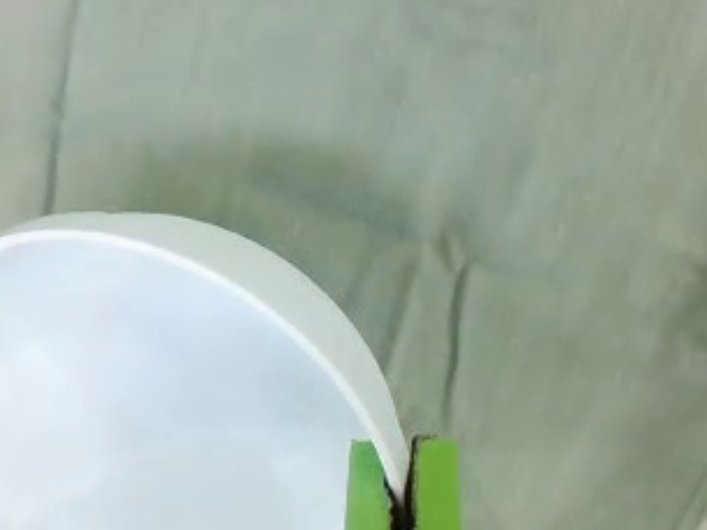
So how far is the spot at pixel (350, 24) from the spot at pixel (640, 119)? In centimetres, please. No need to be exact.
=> It comes to 7 centimetres.
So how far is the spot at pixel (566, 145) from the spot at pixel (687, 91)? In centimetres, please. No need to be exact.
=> It comes to 3 centimetres.
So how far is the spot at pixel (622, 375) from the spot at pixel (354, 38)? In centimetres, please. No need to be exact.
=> It comes to 11 centimetres.
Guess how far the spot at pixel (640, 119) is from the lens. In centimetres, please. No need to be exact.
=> I'd say 18 centimetres.
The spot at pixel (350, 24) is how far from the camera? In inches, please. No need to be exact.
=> 7 inches.
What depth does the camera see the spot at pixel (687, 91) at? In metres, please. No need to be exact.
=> Close to 0.18 metres.
